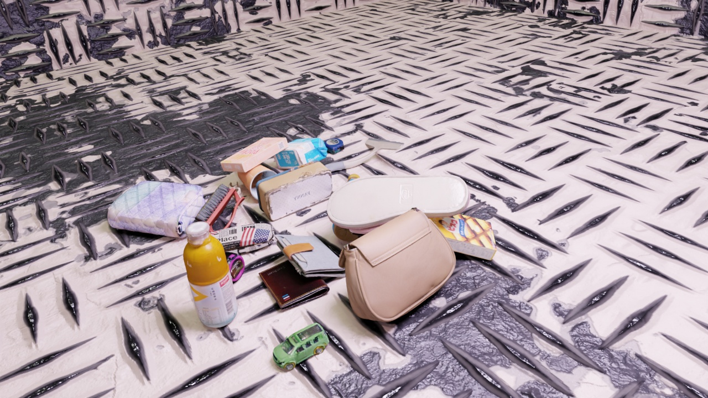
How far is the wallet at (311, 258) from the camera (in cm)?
96.3
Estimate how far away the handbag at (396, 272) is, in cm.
86.1
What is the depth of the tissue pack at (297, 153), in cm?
132.7
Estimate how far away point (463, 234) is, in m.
0.963
